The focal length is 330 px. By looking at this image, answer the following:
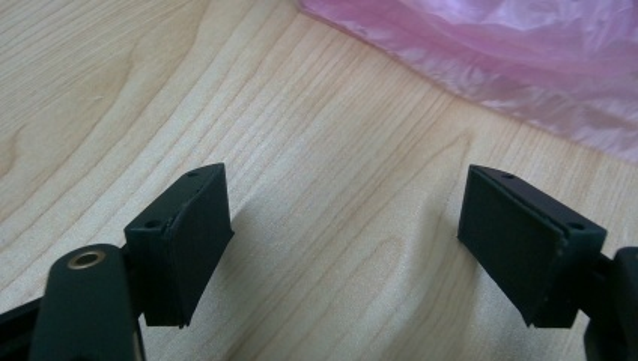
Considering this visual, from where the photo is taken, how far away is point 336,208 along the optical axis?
10.8 cm

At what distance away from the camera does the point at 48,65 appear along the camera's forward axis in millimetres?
134

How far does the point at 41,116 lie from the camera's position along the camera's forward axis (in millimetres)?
123

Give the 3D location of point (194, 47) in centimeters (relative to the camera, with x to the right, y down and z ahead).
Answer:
(-5.3, -5.7, 13.9)

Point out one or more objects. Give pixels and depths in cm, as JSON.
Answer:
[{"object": "bag", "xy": [527, 60], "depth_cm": 13.6}]

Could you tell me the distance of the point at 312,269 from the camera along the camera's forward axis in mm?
100

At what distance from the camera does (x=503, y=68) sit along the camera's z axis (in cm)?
13.4

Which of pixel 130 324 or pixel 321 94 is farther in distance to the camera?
pixel 321 94

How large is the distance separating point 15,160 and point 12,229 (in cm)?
2.7

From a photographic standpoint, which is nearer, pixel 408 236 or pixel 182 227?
pixel 182 227

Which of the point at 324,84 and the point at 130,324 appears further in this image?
the point at 324,84

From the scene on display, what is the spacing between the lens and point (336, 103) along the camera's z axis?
127 mm

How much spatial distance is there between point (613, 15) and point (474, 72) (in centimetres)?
6.8

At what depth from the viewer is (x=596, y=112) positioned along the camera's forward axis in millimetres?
126

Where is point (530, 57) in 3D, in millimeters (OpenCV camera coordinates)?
(89, -52, 137)

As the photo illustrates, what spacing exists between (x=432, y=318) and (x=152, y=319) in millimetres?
73

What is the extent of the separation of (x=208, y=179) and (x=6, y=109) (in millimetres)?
108

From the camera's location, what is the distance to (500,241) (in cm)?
7.7
